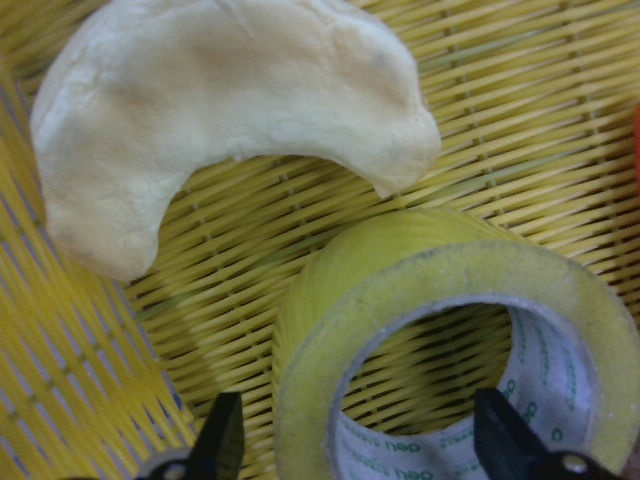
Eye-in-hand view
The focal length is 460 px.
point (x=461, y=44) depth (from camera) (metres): 0.153
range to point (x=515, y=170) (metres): 0.166
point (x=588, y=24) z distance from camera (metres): 0.154
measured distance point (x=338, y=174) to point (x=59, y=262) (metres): 0.095
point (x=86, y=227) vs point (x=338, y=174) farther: point (x=338, y=174)
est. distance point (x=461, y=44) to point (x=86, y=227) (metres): 0.130
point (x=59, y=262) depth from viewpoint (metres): 0.147
